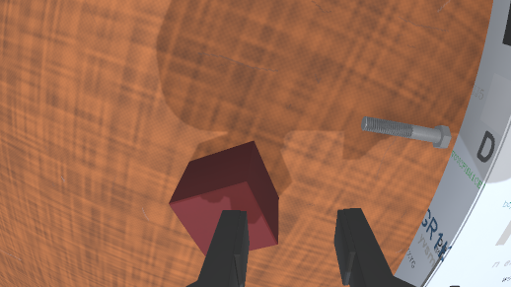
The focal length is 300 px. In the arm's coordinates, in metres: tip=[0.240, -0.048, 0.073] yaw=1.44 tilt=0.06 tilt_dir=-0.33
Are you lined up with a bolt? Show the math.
Bolt: at (408, 131)
Spot straight below the gripper: (289, 166)
Error right in the image ≈ 0.048 m
Error up in the image ≈ 0.020 m
Image right, in the arm's axes = (cos(yaw), sin(yaw)) = (cos(1.44), sin(1.44)) = (0.130, 0.991)
Image up, in the arm's axes = (-sin(yaw), cos(yaw)) = (-0.991, 0.130)
Move = error right × image right + error up × image up = 0.048 × (0.130, 0.991) + 0.020 × (-0.991, 0.130) = (-0.014, 0.050) m
Goal = tip + move = (0.240, -0.048) + (-0.014, 0.050) = (0.226, 0.002) m
Distance to move = √((-0.014)² + 0.050²) = 0.052 m
Lined up (within 0.02 m)? 0.052 ≥ 0.02, so no
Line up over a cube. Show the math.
Cube: at (228, 189)
Spot straight below the gripper: (289, 166)
Error right in the image ≈ -0.021 m
Error up in the image ≈ 0.009 m, after correcting for the viewing angle (in raw pixels, the point is below the landing spot)
Image right, in the arm's axes = (cos(yaw), sin(yaw)) = (cos(1.44), sin(1.44)) = (0.130, 0.991)
Image up, in the arm's axes = (-sin(yaw), cos(yaw)) = (-0.991, 0.130)
Move = error right × image right + error up × image up = -0.021 × (0.130, 0.991) + 0.009 × (-0.991, 0.130) = (-0.012, -0.020) m
Goal = tip + move = (0.240, -0.048) + (-0.012, -0.020) = (0.228, -0.068) m
Distance to move = √((-0.012)² + (-0.020)²) = 0.023 m
Lined up before moving (within 0.02 m)? 0.023 ≥ 0.02, so no
